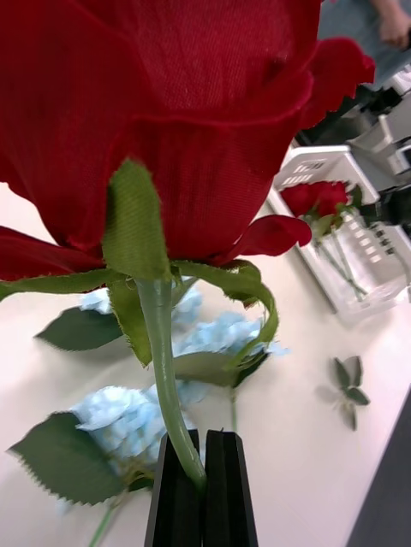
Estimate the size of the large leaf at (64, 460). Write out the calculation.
Real size ≈ 8.4 cm
Edge pixels: (37, 425), (97, 502)
Size in pixels = √((97 − 37)² + (502 − 425)²) = 98 px
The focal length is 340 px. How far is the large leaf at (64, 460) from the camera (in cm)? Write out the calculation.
Depth = focal length × real size ÷ size in pixels = 340 × 8.4 ÷ 98 = 29.1 cm
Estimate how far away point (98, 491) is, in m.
0.288
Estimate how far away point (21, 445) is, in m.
0.283
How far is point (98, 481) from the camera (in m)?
0.294
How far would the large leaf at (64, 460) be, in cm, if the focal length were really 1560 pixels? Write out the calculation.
Depth = focal length × real size ÷ size in pixels = 1560 × 8.4 ÷ 98 = 133.7 cm
